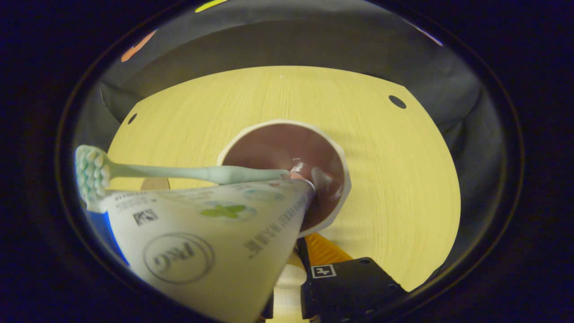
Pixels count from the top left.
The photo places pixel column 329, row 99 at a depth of 24.2 cm.
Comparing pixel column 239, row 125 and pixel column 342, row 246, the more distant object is pixel column 239, row 125.
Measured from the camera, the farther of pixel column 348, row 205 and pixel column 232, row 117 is pixel column 232, row 117.
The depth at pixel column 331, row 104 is 23.7 cm.
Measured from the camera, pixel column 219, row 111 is 23.2 cm away.
